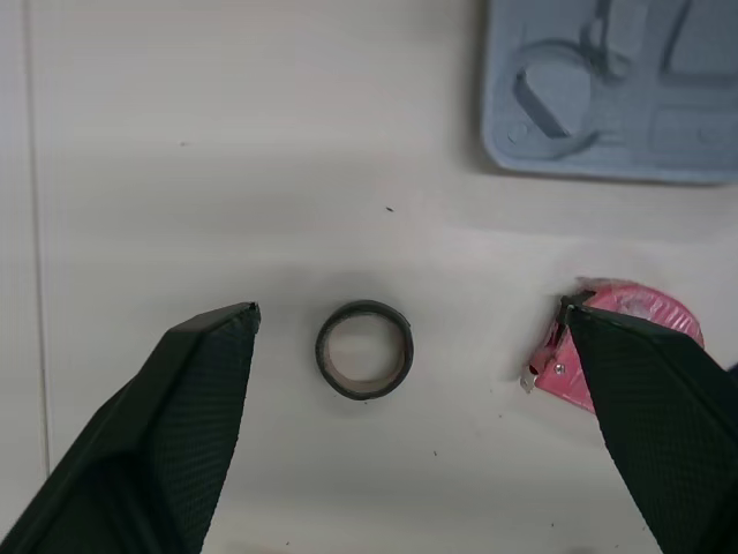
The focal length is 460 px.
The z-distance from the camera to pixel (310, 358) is 187 mm.
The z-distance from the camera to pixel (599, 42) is 163 mm.
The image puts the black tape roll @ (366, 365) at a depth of 188 mm.
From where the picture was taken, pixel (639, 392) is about 76 mm away.
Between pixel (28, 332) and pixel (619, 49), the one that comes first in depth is pixel (619, 49).
